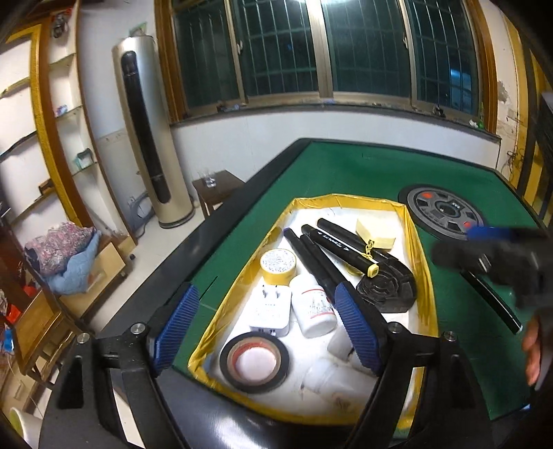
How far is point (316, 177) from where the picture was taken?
I'd say 1.5 feet.
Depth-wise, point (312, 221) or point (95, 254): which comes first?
Point (312, 221) is in front.
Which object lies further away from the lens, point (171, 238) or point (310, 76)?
Point (171, 238) is more distant.
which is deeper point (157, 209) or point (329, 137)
Point (157, 209).
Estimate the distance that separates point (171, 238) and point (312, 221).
It's about 5.3 feet.
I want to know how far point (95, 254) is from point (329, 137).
The distance is about 5.7 feet.
